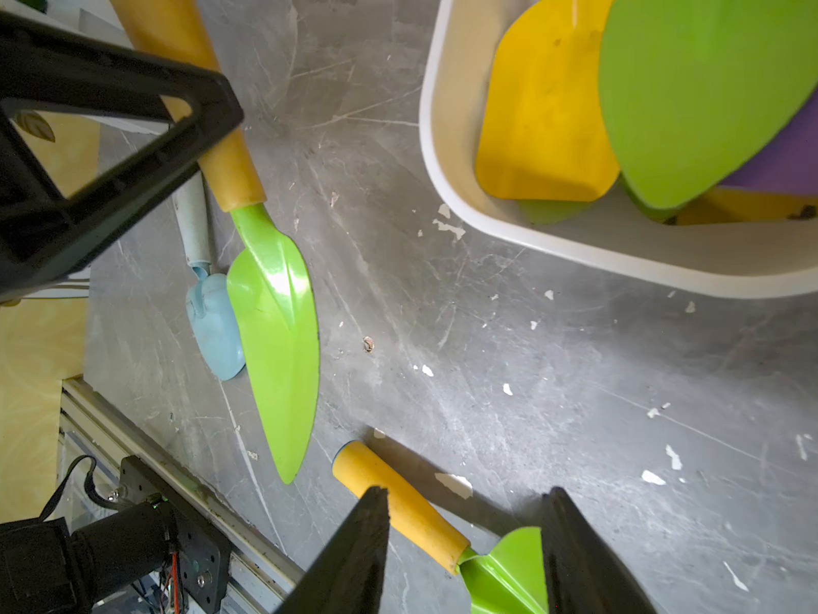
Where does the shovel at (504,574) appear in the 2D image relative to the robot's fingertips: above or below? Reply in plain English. The shovel at (504,574) appears below the robot's fingertips in the 2D image.
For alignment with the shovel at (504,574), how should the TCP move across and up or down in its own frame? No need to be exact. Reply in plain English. The sideways and vertical offset from the gripper's axis to the shovel at (504,574) is 23mm to the right and 104mm down.
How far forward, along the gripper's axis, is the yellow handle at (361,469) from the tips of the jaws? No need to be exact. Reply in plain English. Approx. 90mm.
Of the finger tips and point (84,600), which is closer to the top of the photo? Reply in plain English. The finger tips are nearer the top of the photo than point (84,600).
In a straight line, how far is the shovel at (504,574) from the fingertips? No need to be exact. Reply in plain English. I estimate 114mm.
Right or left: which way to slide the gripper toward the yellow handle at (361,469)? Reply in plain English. I'd say left.
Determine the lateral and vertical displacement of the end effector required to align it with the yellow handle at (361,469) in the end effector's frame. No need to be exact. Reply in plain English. The gripper should go 62mm to the left and 95mm down.
